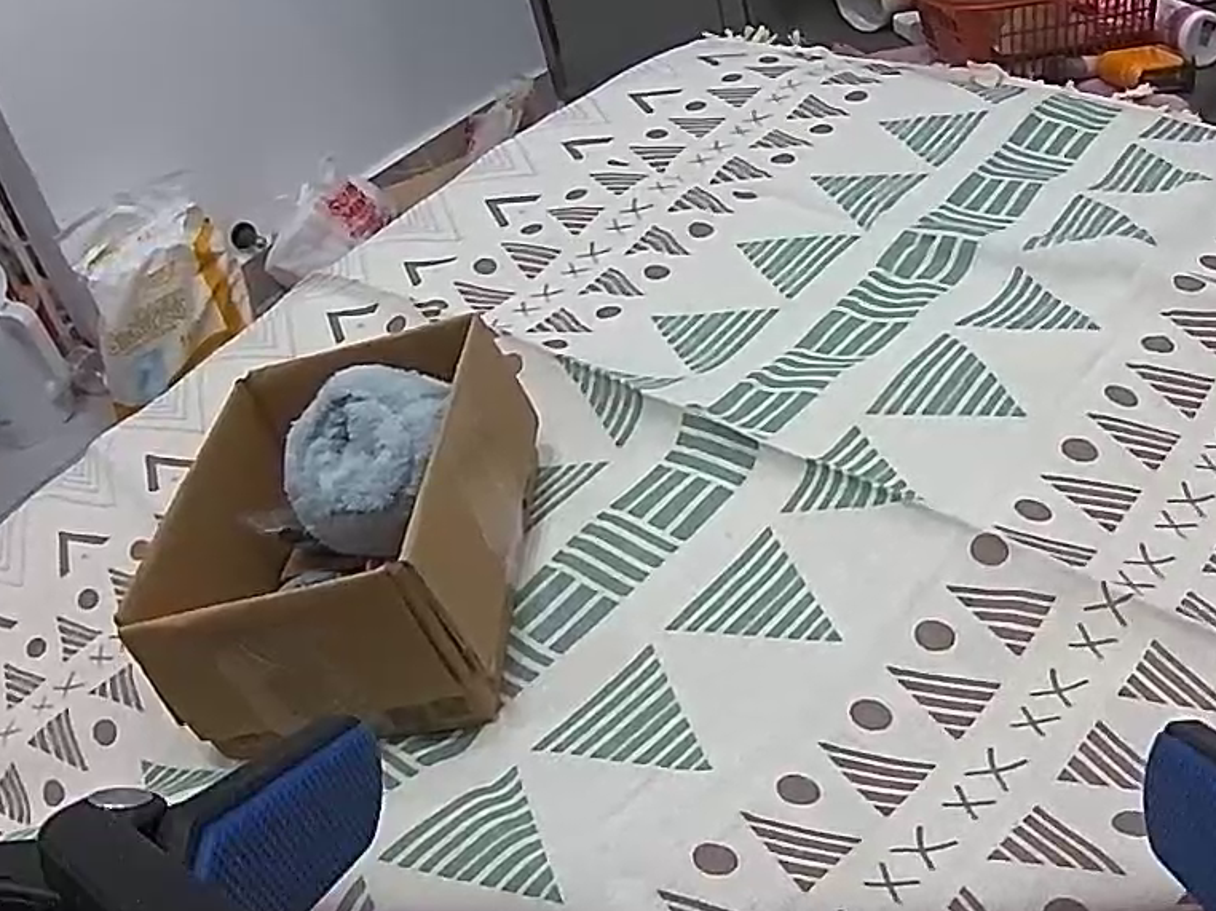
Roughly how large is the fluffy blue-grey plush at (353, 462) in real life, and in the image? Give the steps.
Real size ≈ 9.1 cm
Edges: (327, 548), (384, 365)
Apparent size = √((384 − 327)² + (548 − 365)²) = 192 px
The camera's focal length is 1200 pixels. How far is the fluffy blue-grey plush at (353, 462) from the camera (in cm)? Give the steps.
Distance = focal length × real size / apparent size = 1200 × 9.1 / 192 = 56.9 cm
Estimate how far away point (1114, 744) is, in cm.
43.5
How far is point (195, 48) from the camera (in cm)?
153.4
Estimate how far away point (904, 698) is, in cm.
48.2
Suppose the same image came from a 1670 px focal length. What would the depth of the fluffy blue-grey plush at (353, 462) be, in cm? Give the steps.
Distance = focal length × real size / apparent size = 1670 × 9.1 / 192 = 79.2 cm
